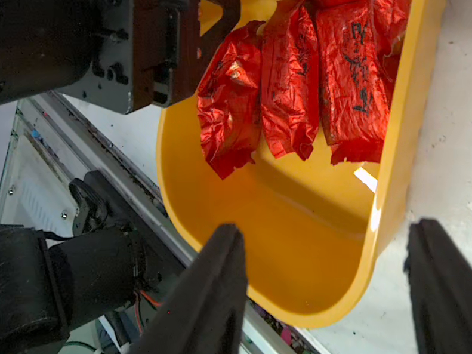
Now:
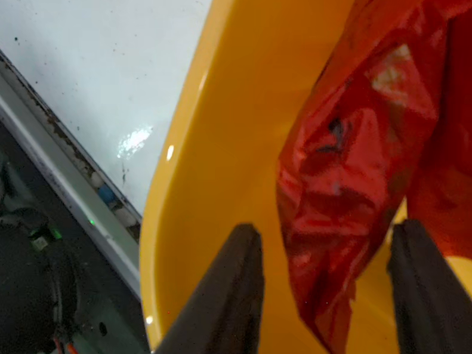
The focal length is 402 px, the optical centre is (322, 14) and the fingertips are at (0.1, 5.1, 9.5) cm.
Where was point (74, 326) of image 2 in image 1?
[145, 281]
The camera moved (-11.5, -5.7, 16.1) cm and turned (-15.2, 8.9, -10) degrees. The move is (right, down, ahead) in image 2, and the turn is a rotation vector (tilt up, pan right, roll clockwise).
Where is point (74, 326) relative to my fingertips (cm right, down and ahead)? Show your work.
Match in image 1: (145, 281)
Lens distortion: small
With the camera's turn undone = (145, 281) rotated by (15.2, -8.9, 10) degrees = (57, 127)
Disparity in y = 127 - 326 = -199 px
Pixels from centre = 127 - 14 = 113 px
Depth = (focal length * move down - pixels from centre * move ahead) / disparity = (402 * (-5.7) - 113 * 16.1) / (-199) = (-2291.4 - 1819.3) / (-199) = -4110.7 / (-199) = 20.7 cm
Right of the camera ~ -12.8 cm
Down from the camera ~ 15.1 cm
From the fingertips = (right, down, depth) - fingertips = (-12.8, 15.1, 20.7) - (0.1, 5.1, 9.5) = (-12.9, 10.0, 11.2) cm
Between the fingers? no
